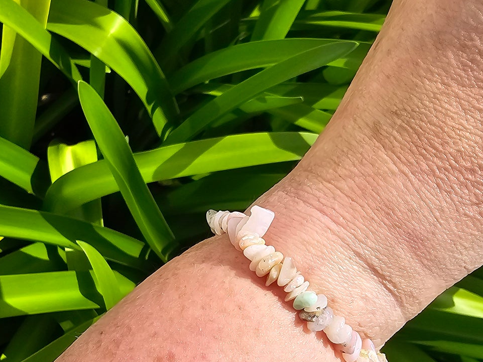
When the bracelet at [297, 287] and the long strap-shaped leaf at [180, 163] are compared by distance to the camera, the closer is the bracelet.
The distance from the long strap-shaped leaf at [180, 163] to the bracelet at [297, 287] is 4.1in.
